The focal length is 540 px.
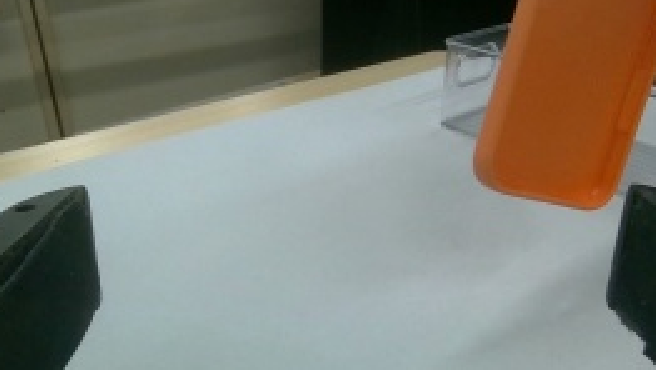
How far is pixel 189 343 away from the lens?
24.2cm

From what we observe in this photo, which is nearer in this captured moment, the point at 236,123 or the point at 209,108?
the point at 236,123

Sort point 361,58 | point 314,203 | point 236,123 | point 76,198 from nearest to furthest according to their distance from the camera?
point 76,198, point 314,203, point 236,123, point 361,58

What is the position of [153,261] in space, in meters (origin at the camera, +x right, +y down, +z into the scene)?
(-0.096, 0.042, 0.292)

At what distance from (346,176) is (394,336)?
15.4cm

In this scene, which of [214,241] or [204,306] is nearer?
[204,306]

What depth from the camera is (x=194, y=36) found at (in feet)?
5.222

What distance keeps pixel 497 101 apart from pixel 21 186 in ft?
1.029

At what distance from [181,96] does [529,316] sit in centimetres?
152.6

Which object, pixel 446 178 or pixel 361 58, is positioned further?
pixel 361 58

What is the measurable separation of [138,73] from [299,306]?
141.9 centimetres

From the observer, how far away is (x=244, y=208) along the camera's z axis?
343 millimetres

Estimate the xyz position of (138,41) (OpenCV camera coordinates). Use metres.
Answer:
(-0.535, -0.406, 1.486)

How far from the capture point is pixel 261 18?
68.08 inches

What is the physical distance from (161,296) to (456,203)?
0.193 meters

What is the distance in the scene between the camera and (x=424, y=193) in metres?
0.366

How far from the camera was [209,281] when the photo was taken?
0.918ft

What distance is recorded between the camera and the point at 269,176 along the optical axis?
382 mm

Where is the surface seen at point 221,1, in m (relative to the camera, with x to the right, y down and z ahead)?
(-0.323, -0.556, 1.604)

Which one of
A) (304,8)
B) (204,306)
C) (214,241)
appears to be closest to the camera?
(204,306)

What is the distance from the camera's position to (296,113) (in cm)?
48.6

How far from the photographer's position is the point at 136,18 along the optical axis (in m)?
1.453

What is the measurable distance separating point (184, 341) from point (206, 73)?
1.525m
